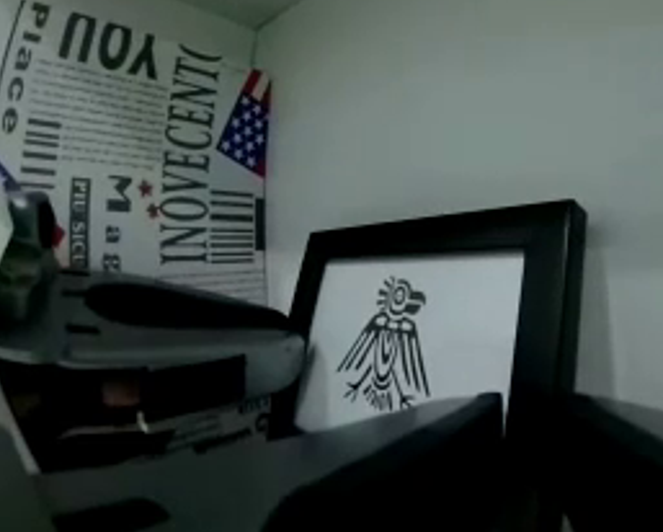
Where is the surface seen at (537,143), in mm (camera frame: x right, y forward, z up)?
(77, 133, 48)

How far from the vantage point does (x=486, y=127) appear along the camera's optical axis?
0.497ft

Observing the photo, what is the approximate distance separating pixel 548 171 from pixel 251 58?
0.889 ft

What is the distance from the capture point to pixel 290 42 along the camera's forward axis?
274mm

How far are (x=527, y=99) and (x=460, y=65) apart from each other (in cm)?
4.1

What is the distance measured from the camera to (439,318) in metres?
0.14

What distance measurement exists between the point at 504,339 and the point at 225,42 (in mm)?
300

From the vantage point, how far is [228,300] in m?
0.22

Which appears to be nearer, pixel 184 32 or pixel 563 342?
pixel 563 342

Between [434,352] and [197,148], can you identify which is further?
[197,148]

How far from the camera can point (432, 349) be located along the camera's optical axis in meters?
0.14

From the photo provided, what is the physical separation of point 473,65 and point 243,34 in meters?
0.23

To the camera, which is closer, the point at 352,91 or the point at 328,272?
the point at 328,272

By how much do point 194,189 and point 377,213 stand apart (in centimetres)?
12.8

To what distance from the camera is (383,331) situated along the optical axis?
0.510 ft

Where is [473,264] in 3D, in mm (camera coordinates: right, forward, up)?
(48, 132, 0)

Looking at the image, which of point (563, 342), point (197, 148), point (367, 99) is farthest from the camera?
point (197, 148)

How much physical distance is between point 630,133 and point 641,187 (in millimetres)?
21

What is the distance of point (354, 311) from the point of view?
0.17 meters

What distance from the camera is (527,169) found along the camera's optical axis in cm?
13.8

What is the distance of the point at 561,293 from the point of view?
0.347 feet

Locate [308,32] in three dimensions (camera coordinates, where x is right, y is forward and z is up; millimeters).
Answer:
(-27, 256, 155)

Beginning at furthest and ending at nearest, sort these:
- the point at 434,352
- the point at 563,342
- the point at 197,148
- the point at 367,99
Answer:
the point at 197,148 > the point at 367,99 > the point at 434,352 > the point at 563,342
